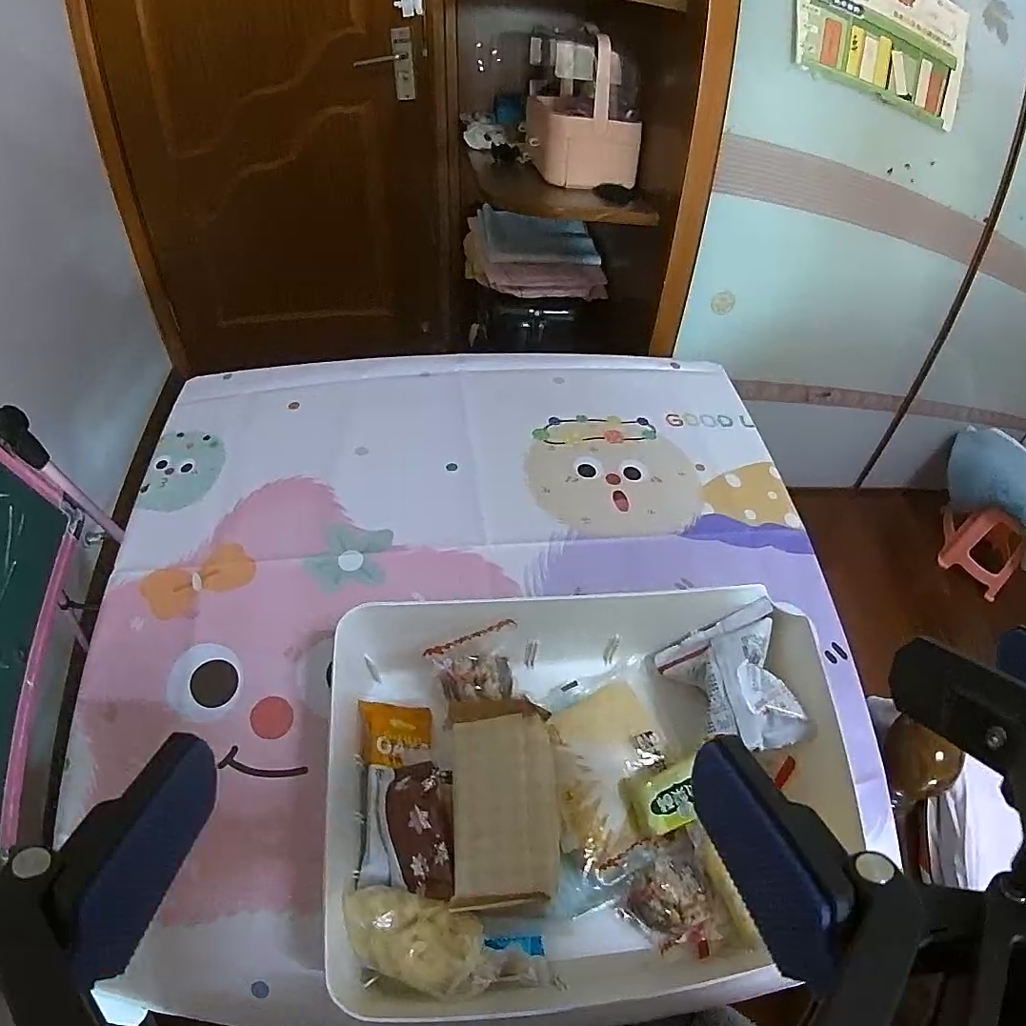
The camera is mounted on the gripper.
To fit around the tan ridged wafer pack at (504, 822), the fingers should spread 2.4 inches.
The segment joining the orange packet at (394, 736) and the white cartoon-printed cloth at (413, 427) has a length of 12.8 inches.
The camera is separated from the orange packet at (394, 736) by 14.6 inches.
